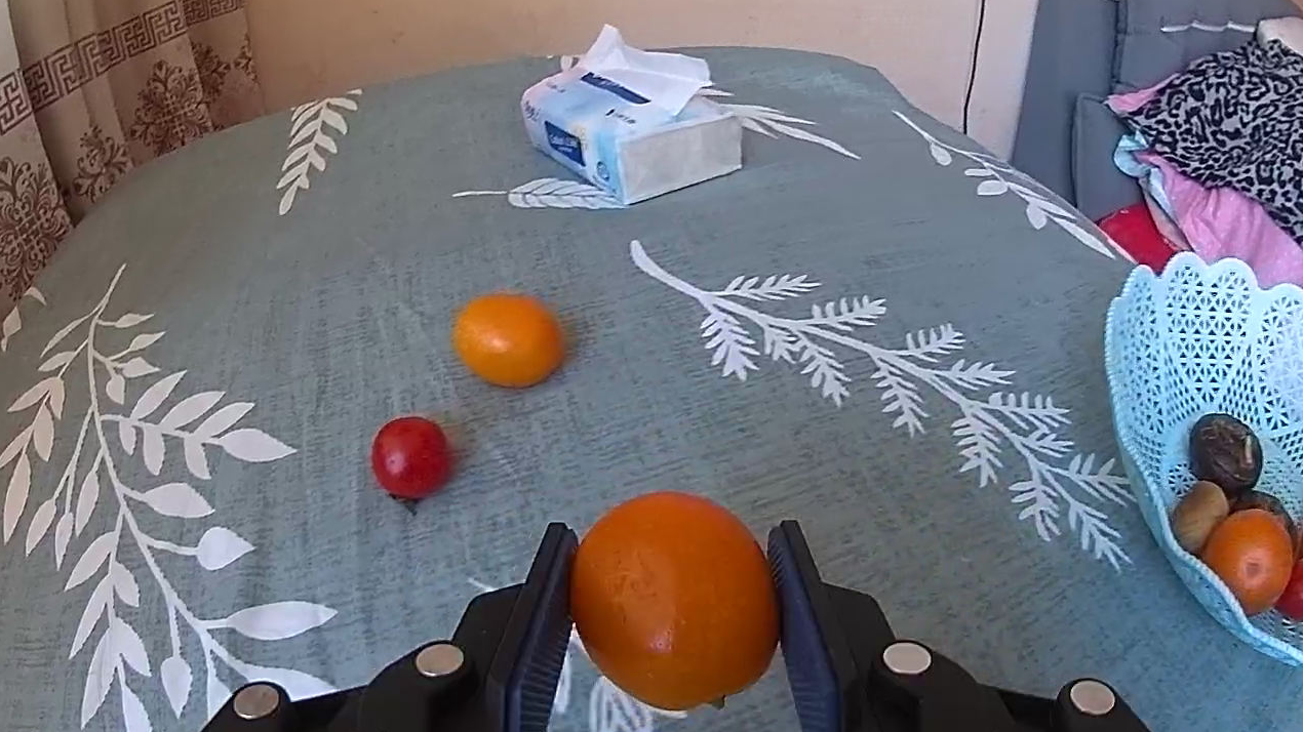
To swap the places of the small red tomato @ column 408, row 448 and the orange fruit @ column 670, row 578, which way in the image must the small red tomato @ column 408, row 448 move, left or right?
Right
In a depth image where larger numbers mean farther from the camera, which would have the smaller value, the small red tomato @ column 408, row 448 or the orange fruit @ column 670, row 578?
The orange fruit
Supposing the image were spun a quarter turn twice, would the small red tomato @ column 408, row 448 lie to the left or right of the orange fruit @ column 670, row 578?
Right
